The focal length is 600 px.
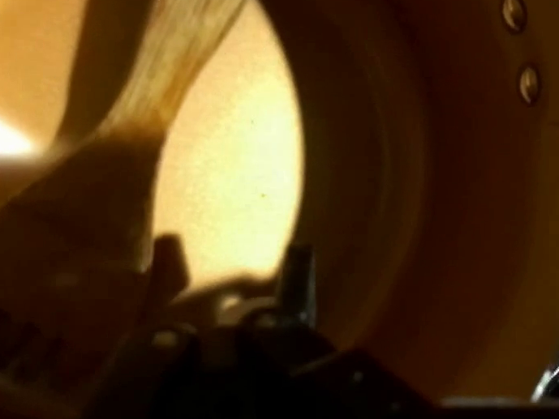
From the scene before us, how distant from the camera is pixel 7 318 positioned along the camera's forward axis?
0.605 feet

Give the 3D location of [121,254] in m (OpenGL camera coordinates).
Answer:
(-0.048, -0.014, -0.191)

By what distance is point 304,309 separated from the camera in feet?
0.422

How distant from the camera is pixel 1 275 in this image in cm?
18.4

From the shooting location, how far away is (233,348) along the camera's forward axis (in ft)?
0.391

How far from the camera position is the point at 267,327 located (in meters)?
0.117

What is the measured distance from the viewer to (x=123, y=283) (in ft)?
0.632

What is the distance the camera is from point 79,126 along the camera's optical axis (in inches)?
7.45

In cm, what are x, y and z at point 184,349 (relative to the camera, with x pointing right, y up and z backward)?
(-1.7, -2.5, -11.1)

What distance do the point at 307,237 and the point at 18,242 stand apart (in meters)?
0.088

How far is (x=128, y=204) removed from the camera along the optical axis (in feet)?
0.609

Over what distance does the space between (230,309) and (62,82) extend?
8.8 centimetres
